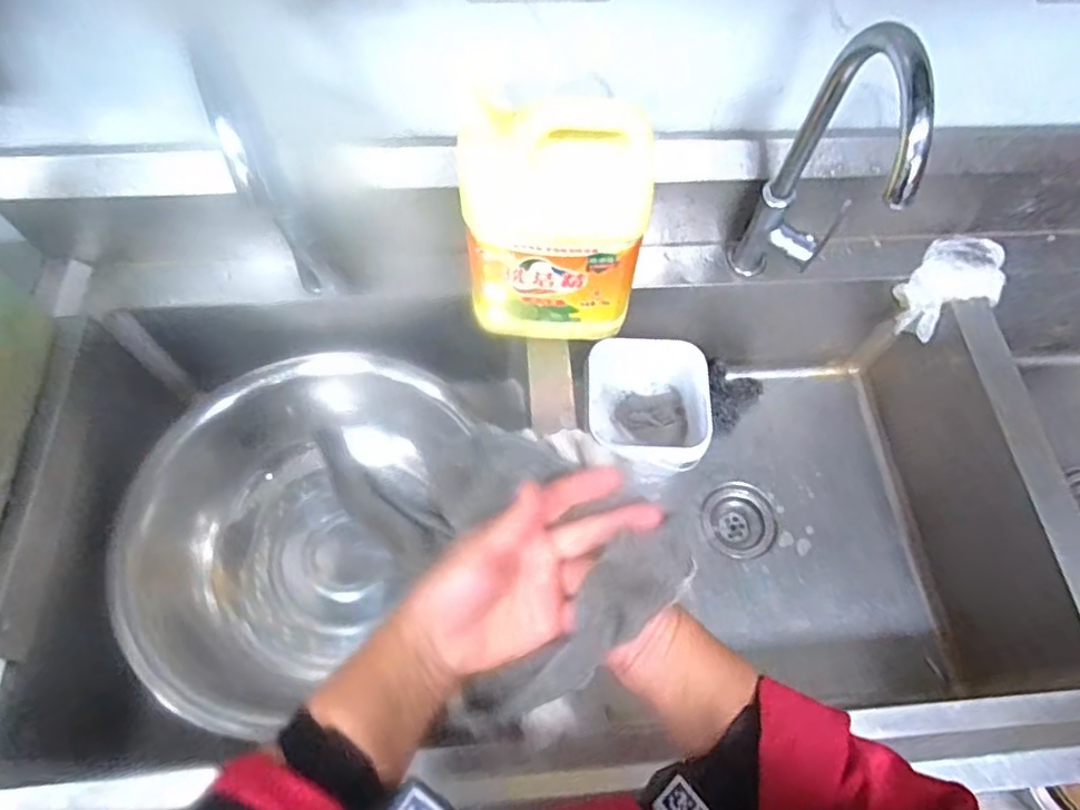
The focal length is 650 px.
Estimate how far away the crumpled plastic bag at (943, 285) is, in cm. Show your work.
Opposite edges: (897, 314), (1005, 255)
Actual span: about 17.3 cm
Apparent span = sqrt((1005 - 897)^2 + (314 - 255)^2) = 123 px
Distance from the camera = focal length * actual span / apparent span = 650 * 17.3 / 123 = 91.4 cm
